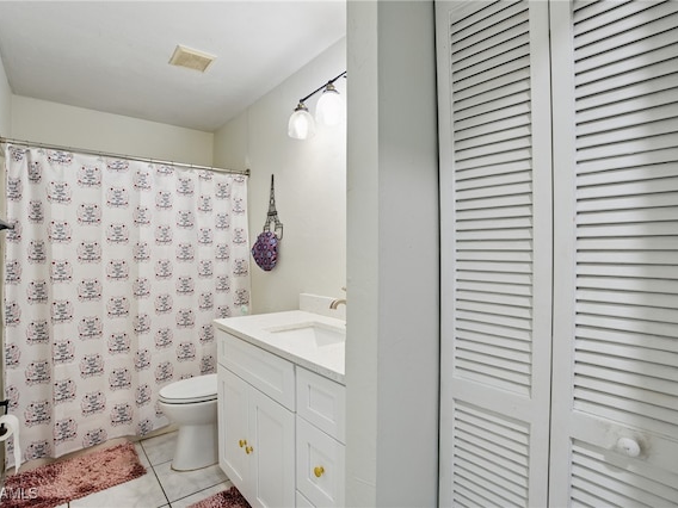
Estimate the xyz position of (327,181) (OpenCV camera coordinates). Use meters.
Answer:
(-0.07, -0.42, 2.15)

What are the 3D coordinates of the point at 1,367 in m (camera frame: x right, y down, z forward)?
(-1.87, 0.63, 2.05)

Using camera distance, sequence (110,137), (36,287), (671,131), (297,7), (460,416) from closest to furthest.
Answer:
(671,131), (460,416), (297,7), (36,287), (110,137)

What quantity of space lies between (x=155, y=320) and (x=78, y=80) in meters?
1.67

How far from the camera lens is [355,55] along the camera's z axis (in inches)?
34.8

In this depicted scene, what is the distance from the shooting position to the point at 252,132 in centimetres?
286

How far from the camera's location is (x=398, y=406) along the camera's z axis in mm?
896

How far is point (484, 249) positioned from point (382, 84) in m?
0.45

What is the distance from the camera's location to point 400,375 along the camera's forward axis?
0.90 m

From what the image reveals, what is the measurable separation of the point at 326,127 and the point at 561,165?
156 centimetres

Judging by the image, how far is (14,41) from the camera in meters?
2.00

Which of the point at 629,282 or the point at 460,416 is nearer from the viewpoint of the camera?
the point at 629,282

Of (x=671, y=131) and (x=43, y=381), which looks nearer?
(x=671, y=131)

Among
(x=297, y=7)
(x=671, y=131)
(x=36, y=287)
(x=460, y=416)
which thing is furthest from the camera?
(x=36, y=287)

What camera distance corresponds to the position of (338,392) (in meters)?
1.19

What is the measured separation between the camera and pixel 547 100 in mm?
780

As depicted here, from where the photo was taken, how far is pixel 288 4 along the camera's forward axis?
5.67ft

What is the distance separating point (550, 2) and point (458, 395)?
907 millimetres

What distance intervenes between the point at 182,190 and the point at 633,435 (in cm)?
264

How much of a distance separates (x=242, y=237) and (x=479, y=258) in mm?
2247

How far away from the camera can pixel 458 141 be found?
3.06 ft

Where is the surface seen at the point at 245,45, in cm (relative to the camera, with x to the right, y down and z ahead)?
(-52, -116, 206)

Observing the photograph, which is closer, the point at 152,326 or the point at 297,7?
the point at 297,7
